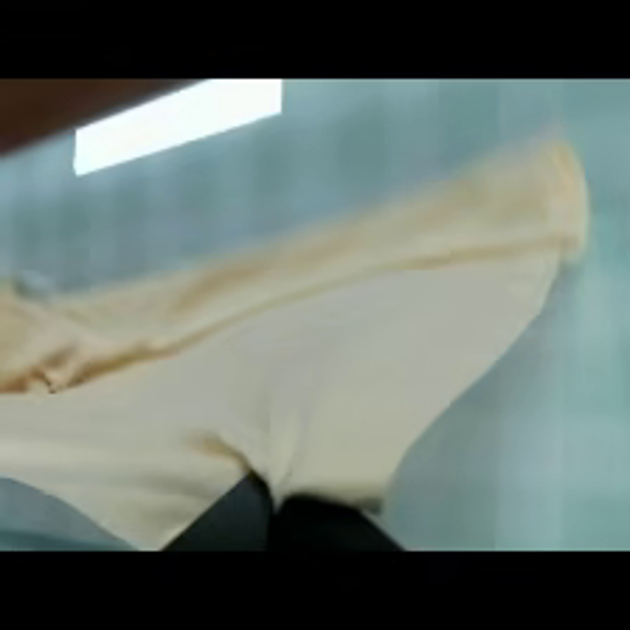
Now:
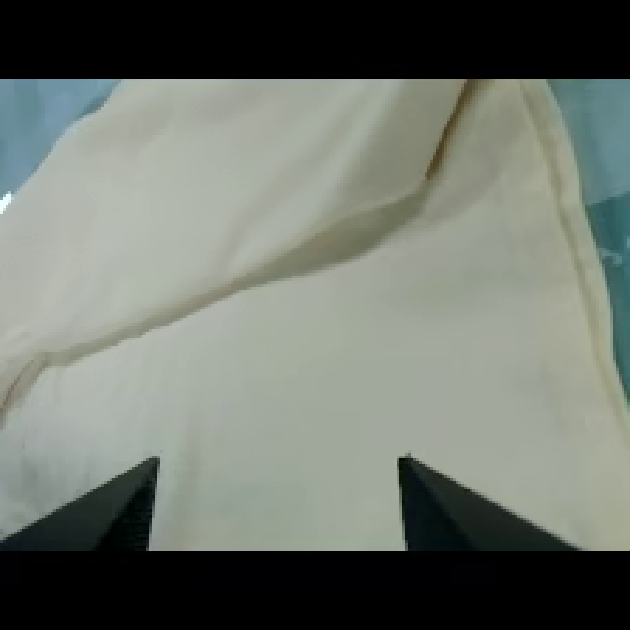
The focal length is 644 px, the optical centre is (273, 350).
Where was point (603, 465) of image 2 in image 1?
out of view
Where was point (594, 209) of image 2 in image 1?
out of view
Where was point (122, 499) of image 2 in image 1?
on the gripper
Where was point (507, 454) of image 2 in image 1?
out of view
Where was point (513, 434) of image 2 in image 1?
out of view
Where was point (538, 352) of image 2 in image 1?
out of view
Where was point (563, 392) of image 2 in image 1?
out of view
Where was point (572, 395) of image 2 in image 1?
out of view
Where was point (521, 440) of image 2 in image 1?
out of view
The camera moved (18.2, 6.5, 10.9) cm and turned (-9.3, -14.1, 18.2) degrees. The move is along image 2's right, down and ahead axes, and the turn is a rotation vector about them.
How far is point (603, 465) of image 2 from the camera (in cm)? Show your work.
Match in image 1: out of view, so can't triangulate
Estimated depth: about 24.1 cm
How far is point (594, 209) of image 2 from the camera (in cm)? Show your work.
Match in image 1: out of view, so can't triangulate
Estimated depth: about 23.2 cm
